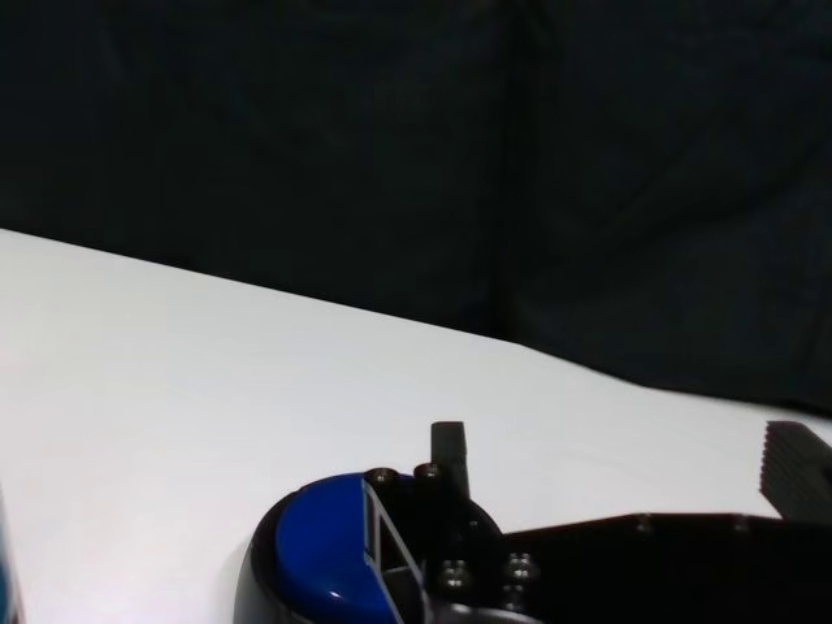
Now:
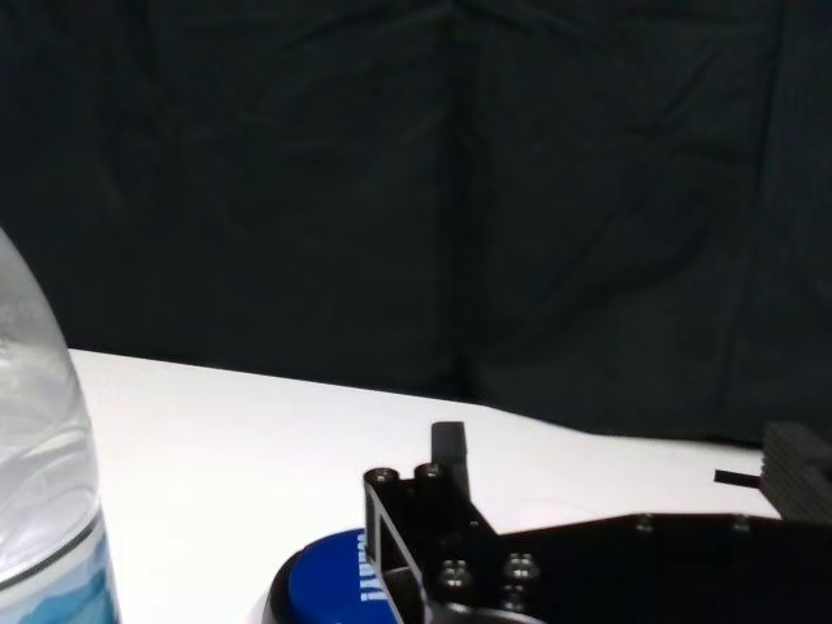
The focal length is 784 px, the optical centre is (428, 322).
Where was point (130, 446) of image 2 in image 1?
[110, 352]
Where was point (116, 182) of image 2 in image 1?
[115, 48]
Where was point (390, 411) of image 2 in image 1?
[410, 340]
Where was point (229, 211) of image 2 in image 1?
[243, 91]
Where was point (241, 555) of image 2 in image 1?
[224, 490]
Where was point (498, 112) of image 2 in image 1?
out of view
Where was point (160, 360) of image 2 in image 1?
[156, 262]
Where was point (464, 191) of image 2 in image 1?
[521, 88]
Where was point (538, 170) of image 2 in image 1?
[616, 65]
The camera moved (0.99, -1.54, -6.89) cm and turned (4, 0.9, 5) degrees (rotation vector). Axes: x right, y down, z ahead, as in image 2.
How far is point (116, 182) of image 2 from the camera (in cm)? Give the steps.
Same point in image 1: (115, 48)
Lens distortion: small
Corrected for the turn = (115, 48) rotated by (-4, -0.9, -5) degrees = (87, 135)
Parallax in y = 135 - 182 = -47 px
Pixels from centre = 135 - 322 = -187 px
Depth = (focal length * move down - pixels from centre * move ahead) / parallax = (784 * (-1.54) - (-187) * (-6.89)) / (-47) = (-1207.36 - 1288.43) / (-47) = -2495.79 / (-47) = 53.1 cm
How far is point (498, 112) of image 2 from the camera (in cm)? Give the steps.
Same point in image 1: out of view, so can't triangulate
Estimated depth ~ 46.1 cm
